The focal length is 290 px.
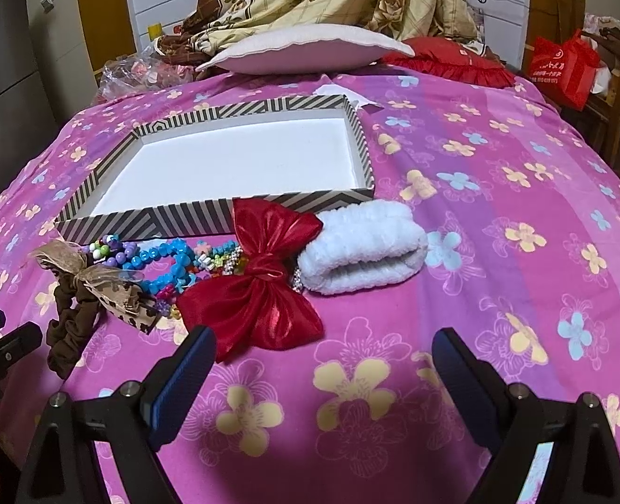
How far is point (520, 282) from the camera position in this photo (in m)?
0.175

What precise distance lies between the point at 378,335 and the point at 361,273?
0.130 ft

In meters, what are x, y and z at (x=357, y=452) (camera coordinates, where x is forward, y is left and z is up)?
(0.119, -0.023, -0.102)

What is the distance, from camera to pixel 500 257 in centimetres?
19.3

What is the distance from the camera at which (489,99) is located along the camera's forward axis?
404 millimetres

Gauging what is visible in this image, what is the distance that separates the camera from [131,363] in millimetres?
158

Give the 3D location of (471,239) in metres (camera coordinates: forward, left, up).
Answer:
(0.209, -0.132, 0.010)

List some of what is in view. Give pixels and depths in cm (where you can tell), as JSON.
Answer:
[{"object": "striped box", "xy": [184, 219], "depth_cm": 21.4}, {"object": "red bow", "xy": [264, 290], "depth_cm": 16.4}, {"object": "brown scrunchie", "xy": [69, 327]}, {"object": "white fluffy band", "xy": [362, 250]}, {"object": "red bag", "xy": [564, 64]}, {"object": "pillow", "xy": [306, 50], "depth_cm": 45.7}]

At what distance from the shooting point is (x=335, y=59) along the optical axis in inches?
19.06

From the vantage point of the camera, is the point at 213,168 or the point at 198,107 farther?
the point at 198,107

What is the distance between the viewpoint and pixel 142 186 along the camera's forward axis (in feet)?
0.983

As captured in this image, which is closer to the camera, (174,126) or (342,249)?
(342,249)

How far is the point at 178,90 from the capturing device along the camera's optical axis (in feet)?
2.079

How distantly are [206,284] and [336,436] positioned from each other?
11.3 cm

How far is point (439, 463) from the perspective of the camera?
108mm

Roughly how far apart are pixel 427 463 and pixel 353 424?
47mm

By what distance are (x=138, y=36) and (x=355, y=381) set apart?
154.8cm

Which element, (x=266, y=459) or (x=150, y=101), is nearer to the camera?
(x=266, y=459)
